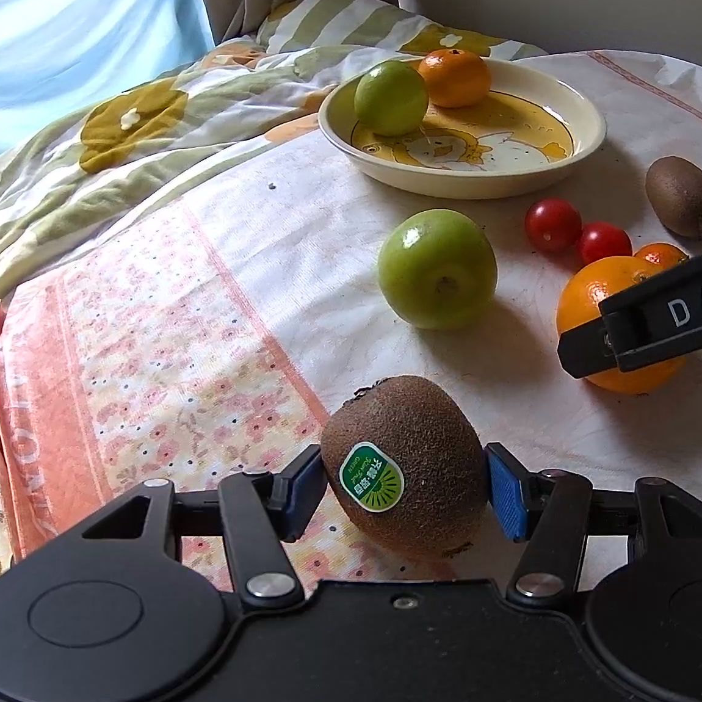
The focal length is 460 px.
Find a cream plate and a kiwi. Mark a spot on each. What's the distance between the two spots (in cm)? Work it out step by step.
Cream plate: at (516, 143), depth ~ 29.7 cm
Kiwi: at (404, 435), depth ~ 12.8 cm
Gap across the image ~ 19.0 cm
Depth gap = 29.7 - 12.8 = 16.9 cm
Straight-line distance = sqrt(gap across the image**2 + depth gap**2) = sqrt(19.0**2 + 16.9**2) = 25.4 cm
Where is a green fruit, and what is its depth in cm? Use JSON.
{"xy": [390, 94], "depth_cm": 27.6}
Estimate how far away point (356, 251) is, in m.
0.249
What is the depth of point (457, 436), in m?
0.131
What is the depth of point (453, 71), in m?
0.296
